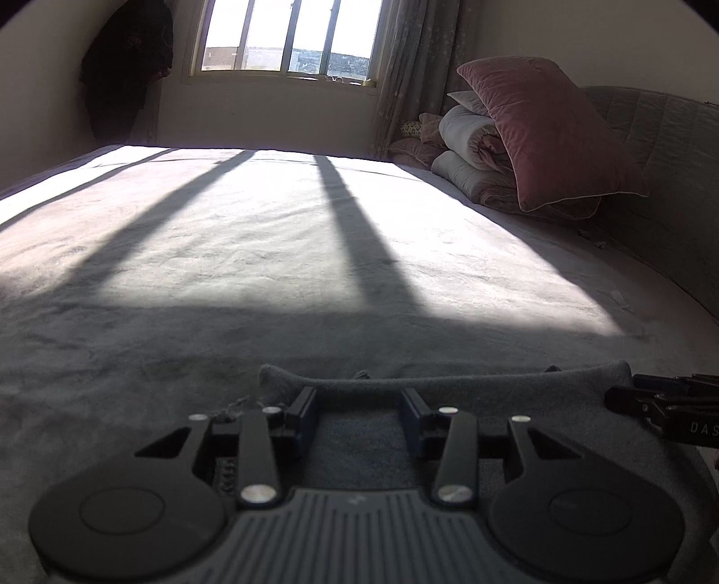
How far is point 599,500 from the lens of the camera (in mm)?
48

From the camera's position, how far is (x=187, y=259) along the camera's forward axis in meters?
0.291

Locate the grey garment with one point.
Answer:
[472,404]

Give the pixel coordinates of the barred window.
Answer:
(287, 40)

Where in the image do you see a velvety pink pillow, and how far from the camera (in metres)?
(548, 130), 0.657 metres

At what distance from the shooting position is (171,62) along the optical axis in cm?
154.7

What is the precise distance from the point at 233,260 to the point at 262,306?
0.289 ft

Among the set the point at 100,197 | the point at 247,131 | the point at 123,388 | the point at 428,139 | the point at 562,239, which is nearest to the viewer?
the point at 123,388

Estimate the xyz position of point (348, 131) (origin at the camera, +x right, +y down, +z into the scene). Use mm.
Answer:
(-60, -1280, 2080)

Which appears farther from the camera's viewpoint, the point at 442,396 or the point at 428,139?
the point at 428,139

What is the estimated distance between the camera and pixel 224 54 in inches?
67.41

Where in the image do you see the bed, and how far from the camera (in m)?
(269, 251), 0.332 m

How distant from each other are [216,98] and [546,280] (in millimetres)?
2334

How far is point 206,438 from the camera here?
8.1cm

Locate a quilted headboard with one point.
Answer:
(665, 148)

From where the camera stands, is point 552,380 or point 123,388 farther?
point 552,380

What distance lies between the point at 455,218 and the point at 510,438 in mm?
609

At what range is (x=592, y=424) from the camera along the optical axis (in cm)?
16.5

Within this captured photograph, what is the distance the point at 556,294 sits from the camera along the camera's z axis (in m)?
0.384

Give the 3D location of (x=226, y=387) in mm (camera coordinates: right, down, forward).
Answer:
(-71, 38, 171)

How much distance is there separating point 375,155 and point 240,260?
2051 millimetres

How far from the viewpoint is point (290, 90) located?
6.172ft
